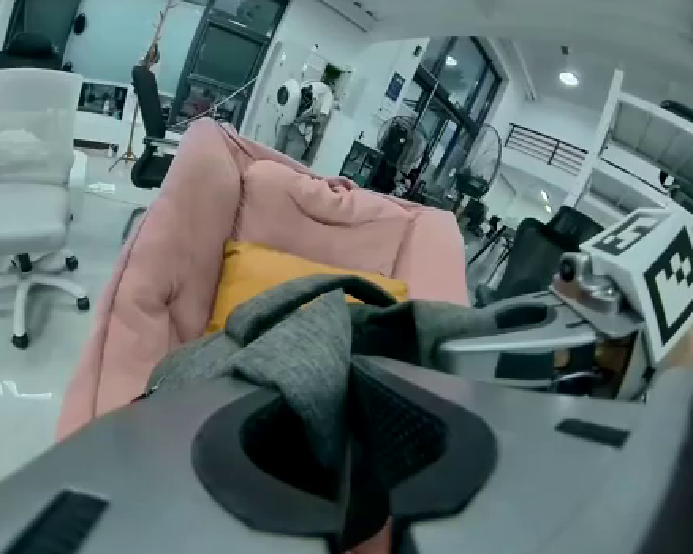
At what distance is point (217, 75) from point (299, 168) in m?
3.429

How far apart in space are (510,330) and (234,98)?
3.859m

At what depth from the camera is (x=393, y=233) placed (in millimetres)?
527

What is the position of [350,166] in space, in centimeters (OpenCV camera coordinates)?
(7.5, -183.3, 369.7)

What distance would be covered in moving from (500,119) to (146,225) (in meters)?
8.148

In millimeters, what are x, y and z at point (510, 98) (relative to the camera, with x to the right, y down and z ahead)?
(4848, -4921, 4935)

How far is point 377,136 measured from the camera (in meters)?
3.770

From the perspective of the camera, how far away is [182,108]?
230.1 centimetres

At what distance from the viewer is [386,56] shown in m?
2.833

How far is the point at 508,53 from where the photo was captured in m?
3.690

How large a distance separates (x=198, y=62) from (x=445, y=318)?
3.865 m

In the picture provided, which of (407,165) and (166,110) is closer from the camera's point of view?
(166,110)

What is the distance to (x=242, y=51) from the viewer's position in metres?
2.169

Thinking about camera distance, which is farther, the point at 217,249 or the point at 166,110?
the point at 166,110

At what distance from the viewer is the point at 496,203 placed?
22.608 ft

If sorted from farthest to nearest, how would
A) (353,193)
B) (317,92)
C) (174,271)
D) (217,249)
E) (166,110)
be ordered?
1. (166,110)
2. (317,92)
3. (353,193)
4. (217,249)
5. (174,271)

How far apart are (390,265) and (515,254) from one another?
2.536 ft

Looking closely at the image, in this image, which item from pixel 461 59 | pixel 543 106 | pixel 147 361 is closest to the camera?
pixel 147 361

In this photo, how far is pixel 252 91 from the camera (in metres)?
2.526

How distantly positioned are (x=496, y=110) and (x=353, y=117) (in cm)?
503.8

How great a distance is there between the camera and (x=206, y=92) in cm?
232.6

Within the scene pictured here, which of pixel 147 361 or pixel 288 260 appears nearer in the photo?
pixel 147 361

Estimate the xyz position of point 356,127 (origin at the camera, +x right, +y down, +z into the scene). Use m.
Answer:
(0.166, -2.172, 3.045)
